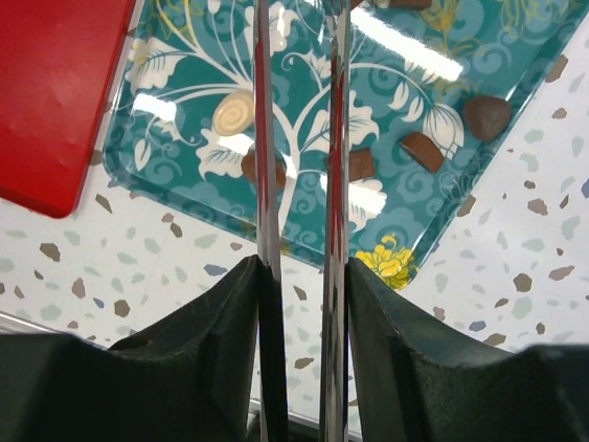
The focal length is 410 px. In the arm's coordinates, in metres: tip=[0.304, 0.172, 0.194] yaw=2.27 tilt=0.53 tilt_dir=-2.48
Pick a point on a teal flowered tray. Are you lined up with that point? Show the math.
Teal flowered tray: at (503, 15)
Going straight down, the gripper lands at: (300, 160)
Offset right in the image ~ 0.142 m
Offset up in the image ~ 0.102 m
Image right, in the arm's axes = (cos(yaw), sin(yaw)) = (cos(2.27), sin(2.27)) = (-0.644, 0.765)
Image up, in the arm's axes = (-sin(yaw), cos(yaw)) = (-0.765, -0.644)
Move = offset right * image right + offset up * image up = 0.142 * (-0.644, 0.765) + 0.102 * (-0.765, -0.644) = (-0.169, 0.043) m
Goal = tip + move = (0.304, 0.172) + (-0.169, 0.043) = (0.135, 0.215) m
Distance to move = sqrt((-0.169)**2 + 0.043**2) = 0.174 m
Lined up (within 0.02 m)? 0.174 >= 0.02, so no
